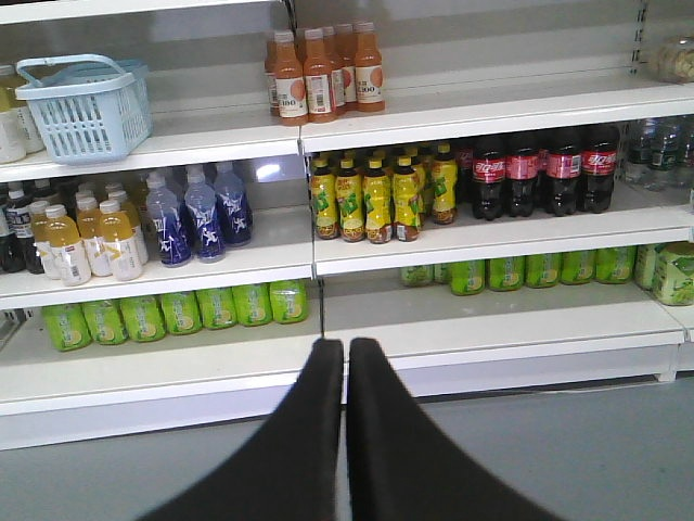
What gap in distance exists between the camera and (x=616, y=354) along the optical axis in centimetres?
134.7

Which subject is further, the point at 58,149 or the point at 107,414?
the point at 107,414

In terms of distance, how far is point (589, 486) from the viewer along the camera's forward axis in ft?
3.699

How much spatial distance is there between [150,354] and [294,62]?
83.0 centimetres

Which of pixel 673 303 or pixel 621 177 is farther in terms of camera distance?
pixel 621 177

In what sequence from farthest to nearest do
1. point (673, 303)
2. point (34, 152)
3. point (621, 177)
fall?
point (621, 177) → point (673, 303) → point (34, 152)

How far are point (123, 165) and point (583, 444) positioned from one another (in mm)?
1179

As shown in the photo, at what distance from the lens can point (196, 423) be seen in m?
1.382

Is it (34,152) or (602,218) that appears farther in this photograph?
(602,218)

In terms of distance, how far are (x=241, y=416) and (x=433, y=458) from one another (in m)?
1.395

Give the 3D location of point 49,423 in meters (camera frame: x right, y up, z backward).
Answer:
(-0.730, -0.443, -1.338)

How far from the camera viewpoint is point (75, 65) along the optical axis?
1204mm

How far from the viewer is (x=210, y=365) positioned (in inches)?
53.36

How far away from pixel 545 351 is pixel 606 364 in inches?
7.11

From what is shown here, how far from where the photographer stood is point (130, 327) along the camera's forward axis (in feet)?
4.764

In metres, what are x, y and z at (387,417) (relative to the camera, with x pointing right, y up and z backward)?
(0.007, -0.027, -0.083)

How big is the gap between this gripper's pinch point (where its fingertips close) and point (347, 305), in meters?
1.416

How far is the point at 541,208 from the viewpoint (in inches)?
54.94

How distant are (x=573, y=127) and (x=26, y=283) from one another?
53.58 inches

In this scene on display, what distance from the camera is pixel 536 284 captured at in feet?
4.982

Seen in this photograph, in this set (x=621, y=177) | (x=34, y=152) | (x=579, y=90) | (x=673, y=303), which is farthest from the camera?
(x=621, y=177)

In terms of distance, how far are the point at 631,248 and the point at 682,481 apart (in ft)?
1.932

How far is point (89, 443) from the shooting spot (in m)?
1.355

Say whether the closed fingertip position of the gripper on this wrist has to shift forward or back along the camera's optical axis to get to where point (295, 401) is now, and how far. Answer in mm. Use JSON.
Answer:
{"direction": "back", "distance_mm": 32}

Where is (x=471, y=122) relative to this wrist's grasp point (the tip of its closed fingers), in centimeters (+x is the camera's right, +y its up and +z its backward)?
(26.4, 28.7, -100.4)

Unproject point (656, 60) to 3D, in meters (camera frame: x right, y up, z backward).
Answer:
(0.754, 0.447, -1.302)

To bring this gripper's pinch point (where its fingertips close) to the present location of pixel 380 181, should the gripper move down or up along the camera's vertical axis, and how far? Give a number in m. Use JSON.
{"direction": "up", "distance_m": 0.176}
